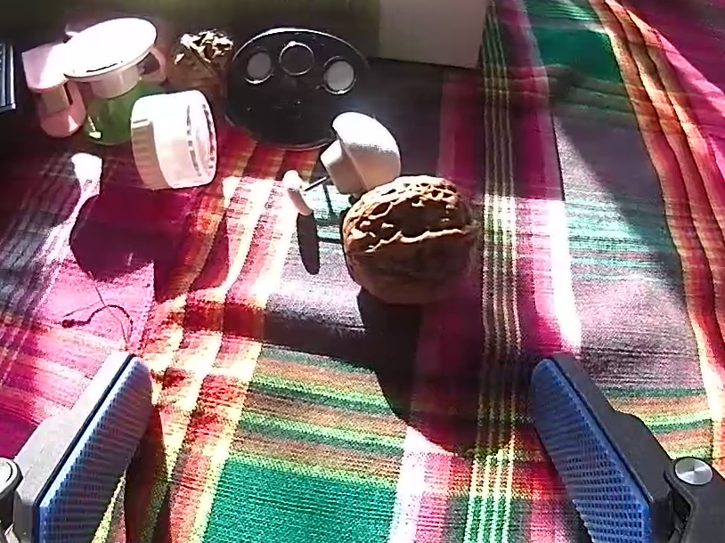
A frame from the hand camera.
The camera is 115 millimetres above the table.
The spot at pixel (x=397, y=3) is 26 millimetres above the table.
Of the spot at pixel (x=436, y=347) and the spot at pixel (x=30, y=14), the spot at pixel (x=30, y=14) is higher.
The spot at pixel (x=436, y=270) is 17 millimetres above the table.
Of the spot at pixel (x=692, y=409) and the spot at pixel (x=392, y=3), the spot at pixel (x=392, y=3) is higher.
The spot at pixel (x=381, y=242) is 21 millimetres above the table.
